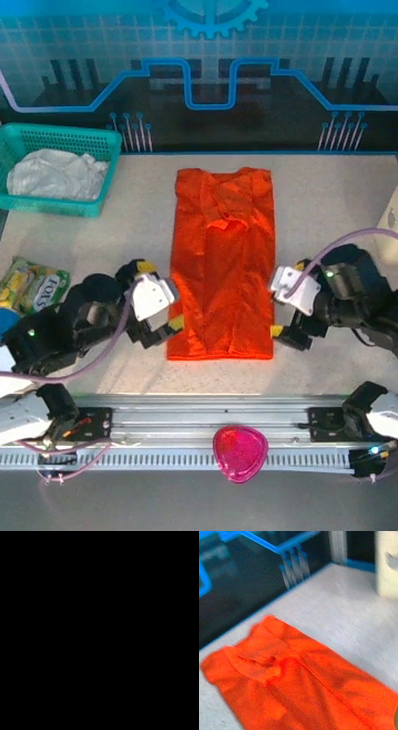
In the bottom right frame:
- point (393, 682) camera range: 17.5 inches
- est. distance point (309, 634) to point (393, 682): 9.5 inches
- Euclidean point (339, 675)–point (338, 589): 14.7 inches
